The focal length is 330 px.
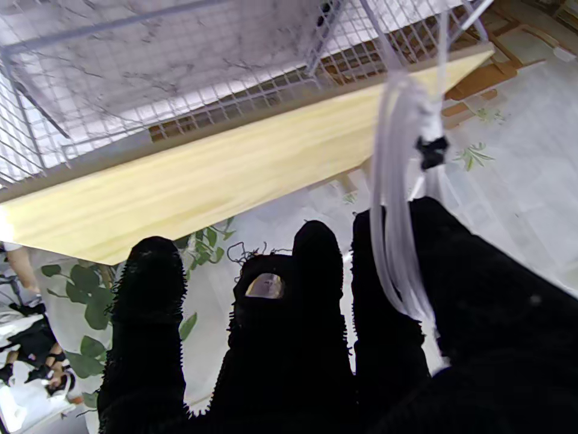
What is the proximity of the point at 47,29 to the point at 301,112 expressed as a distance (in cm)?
24.8

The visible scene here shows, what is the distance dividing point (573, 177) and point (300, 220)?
1.933 ft

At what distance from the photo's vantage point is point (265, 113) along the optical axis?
192mm

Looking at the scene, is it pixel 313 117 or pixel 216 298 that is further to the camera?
pixel 216 298

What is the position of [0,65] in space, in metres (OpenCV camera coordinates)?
(-0.237, -0.125, 0.286)

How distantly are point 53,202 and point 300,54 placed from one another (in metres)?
0.41

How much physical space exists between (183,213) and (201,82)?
0.23m

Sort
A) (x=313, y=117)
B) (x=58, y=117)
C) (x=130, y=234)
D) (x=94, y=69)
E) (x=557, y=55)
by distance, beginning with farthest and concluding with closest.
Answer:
1. (x=557, y=55)
2. (x=58, y=117)
3. (x=94, y=69)
4. (x=130, y=234)
5. (x=313, y=117)

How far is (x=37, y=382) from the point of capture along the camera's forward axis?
122.31 inches

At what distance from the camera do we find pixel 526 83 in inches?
28.28

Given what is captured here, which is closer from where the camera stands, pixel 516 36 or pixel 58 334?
pixel 58 334

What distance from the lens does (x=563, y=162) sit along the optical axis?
662 mm

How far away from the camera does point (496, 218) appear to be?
25.05 inches

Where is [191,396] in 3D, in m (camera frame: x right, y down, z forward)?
(-0.181, 0.335, 0.621)

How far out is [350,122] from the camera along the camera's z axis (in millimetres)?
265

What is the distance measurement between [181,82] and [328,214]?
1.176ft

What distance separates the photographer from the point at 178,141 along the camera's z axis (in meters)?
0.18

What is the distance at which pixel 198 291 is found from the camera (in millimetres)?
660

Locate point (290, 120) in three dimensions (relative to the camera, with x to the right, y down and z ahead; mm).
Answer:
(1, -61, 209)

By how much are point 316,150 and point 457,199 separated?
1.541ft

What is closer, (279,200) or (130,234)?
(130,234)

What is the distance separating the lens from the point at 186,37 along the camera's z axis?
1.206 ft

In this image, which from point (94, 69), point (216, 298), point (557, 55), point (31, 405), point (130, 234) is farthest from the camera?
point (31, 405)
